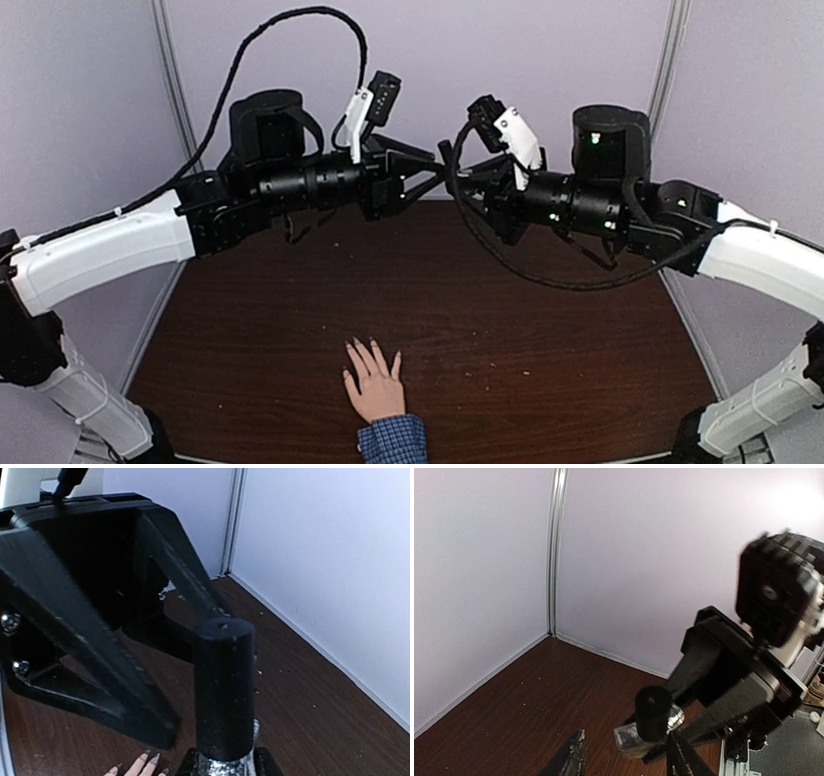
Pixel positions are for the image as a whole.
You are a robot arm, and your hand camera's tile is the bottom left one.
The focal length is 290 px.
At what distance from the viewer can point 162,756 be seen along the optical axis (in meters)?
0.443

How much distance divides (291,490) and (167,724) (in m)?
0.711

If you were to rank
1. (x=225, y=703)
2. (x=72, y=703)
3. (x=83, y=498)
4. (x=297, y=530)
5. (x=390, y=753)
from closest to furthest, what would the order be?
(x=225, y=703) → (x=72, y=703) → (x=83, y=498) → (x=390, y=753) → (x=297, y=530)

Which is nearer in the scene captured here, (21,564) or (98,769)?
(21,564)

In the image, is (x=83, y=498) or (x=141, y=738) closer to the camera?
(x=141, y=738)

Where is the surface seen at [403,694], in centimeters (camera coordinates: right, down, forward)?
(44.1, 16.9, 52.3)

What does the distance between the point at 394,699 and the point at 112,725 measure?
0.671 meters

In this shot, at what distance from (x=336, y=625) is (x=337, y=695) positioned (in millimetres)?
176

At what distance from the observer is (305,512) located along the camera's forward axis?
2.066ft

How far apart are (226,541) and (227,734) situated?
2.884 feet

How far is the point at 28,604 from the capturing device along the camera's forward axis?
6.7cm

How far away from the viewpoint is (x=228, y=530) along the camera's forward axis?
2.856ft

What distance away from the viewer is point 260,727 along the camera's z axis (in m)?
0.505

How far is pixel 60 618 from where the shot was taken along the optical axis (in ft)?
0.218

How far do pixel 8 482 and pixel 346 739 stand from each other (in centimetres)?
60.5

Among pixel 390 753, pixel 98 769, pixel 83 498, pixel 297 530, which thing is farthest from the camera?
pixel 297 530

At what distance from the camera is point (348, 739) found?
48.4 cm

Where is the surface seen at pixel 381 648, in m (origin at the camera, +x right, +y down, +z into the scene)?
(0.390, 0.063, 0.552)

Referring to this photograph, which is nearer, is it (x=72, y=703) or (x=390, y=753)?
(x=72, y=703)

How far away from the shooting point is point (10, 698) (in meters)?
0.478

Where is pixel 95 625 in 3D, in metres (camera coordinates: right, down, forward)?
(-0.029, 0.001, 0.071)

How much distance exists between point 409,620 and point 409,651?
67 mm

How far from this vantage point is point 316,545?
0.635m
